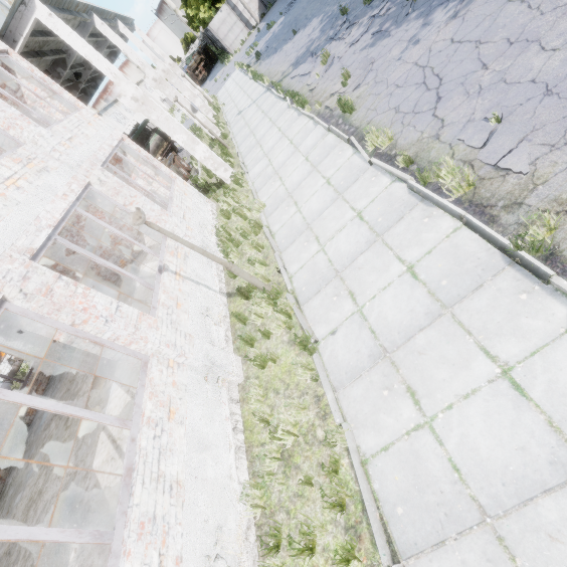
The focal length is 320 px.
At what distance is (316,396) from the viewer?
506cm

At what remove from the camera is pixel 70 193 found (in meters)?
6.93

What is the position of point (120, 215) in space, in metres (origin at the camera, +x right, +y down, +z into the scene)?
(-4.31, -1.80, 8.53)

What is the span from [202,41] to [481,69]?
57792 mm

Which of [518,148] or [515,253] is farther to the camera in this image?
[518,148]

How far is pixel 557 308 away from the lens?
3.39 metres

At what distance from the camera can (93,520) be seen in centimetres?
562

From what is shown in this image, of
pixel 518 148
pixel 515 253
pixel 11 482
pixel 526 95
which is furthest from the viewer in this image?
pixel 11 482

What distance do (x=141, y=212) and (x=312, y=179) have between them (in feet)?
16.5

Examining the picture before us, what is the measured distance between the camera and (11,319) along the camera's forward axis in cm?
461

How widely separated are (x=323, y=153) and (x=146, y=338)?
675 cm

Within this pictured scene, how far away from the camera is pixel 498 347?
3605mm

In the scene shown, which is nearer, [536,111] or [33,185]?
[536,111]

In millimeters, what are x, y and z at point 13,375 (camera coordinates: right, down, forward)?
(-25400, 8655, 30530)

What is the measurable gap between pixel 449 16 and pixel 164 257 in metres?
9.18

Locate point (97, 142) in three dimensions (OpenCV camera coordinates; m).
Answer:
(-5.52, -4.19, 9.55)

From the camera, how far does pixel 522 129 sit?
4.73 meters

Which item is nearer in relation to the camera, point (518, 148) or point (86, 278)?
point (518, 148)

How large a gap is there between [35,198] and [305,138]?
24.9 feet

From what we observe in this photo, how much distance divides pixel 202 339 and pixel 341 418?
3489 mm

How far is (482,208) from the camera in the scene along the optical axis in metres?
4.60

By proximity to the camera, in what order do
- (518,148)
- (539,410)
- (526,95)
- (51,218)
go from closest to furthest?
(539,410), (518,148), (526,95), (51,218)

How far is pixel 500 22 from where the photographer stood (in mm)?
6335
